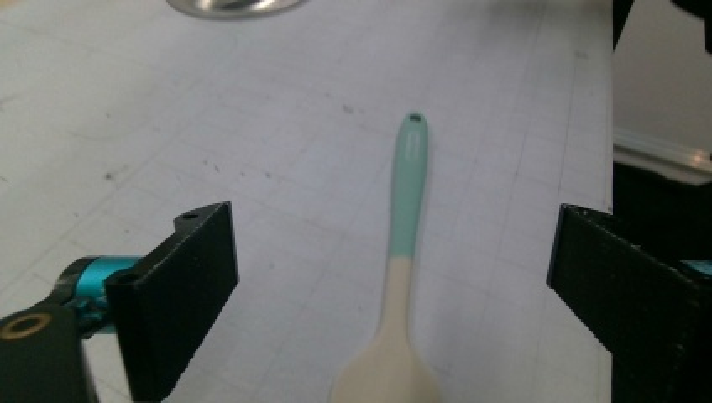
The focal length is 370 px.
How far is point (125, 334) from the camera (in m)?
0.062
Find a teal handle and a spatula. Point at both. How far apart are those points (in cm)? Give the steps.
Teal handle: pixel (412, 145), depth ≈ 22.1 cm
Spatula: pixel (387, 376), depth ≈ 14.2 cm
Offset in the image plane ≈ 10.5 cm
Depth offset = 22.1 - 14.2 = 7.9 cm
Total distance = √(offset in the image plane² + depth offset²) = √(10.5² + 7.9²) = 13.1 cm
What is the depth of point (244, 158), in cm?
21.4
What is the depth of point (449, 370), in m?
0.143
